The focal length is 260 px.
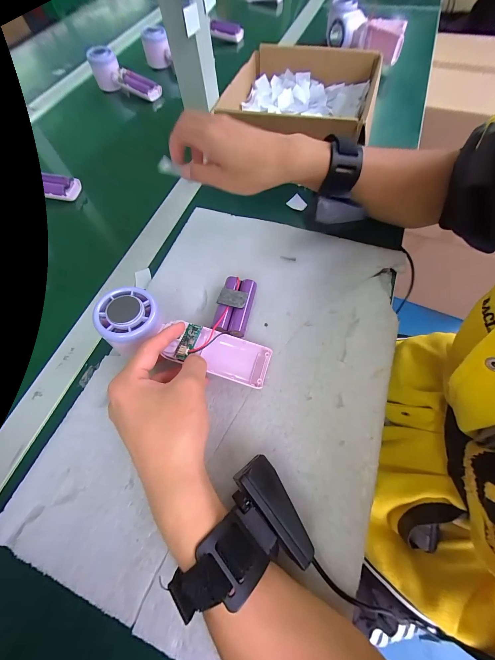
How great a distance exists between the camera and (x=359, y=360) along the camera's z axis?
25.7cm

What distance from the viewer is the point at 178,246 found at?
33.4cm

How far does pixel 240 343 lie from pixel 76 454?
18.0 centimetres

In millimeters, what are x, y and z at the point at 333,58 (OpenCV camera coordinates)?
(138, -435, 417)

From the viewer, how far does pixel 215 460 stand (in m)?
0.228

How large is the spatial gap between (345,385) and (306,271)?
13.9 centimetres

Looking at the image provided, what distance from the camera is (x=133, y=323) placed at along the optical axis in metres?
0.233

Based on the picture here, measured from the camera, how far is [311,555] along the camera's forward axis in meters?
0.178

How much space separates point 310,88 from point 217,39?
0.361 meters

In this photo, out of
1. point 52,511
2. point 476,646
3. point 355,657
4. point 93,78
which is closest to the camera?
point 355,657

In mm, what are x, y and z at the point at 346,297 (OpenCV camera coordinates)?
(110, -36, 291)

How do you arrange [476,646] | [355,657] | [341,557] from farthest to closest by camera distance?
[476,646]
[341,557]
[355,657]

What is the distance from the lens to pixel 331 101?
44.0 centimetres

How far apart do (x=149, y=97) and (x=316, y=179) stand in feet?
1.560

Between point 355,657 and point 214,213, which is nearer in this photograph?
point 355,657

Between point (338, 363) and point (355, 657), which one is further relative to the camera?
point (338, 363)

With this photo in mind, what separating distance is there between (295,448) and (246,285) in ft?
0.554

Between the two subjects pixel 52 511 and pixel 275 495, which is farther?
pixel 52 511

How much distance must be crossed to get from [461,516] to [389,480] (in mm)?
70

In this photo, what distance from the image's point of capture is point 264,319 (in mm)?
289

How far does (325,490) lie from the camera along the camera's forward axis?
0.215 meters

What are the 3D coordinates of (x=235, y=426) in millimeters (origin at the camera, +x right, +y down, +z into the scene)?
(-12, 90, 242)

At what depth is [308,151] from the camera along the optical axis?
0.264m
